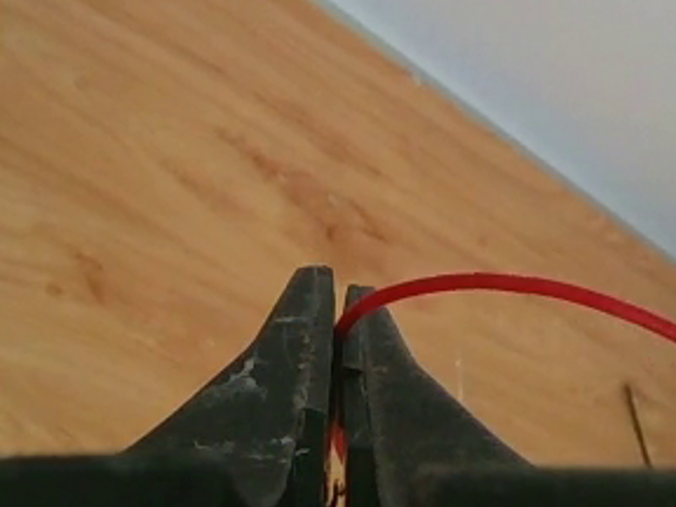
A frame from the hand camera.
Q: How far back from the lens is point 280,57? Reply in plain English.
A: I'd estimate 547 millimetres.
Q: Depth to point 59,329, please. Reply in plain English.
A: 400 millimetres.
Q: How far does point 526,15 lie from the point of view of this shot? Reply in plain English.
A: It's about 611 millimetres away.
Q: Taking depth into account, what's the distance between point 526,15 and point 151,102? Reply in plain English.
A: approx 278 millimetres
Q: Looking at this photo, is point 26,374 or point 151,102 farther from where the picture was taken? Reply in plain English.
A: Probably point 151,102.
Q: How distant is point 59,329 from point 487,226? Reply in plain English.
A: Estimated: 335 millimetres.
Q: What is the true 3D distance from point 280,57 to point 226,104? Reply in plain English.
A: They're about 62 millimetres apart.
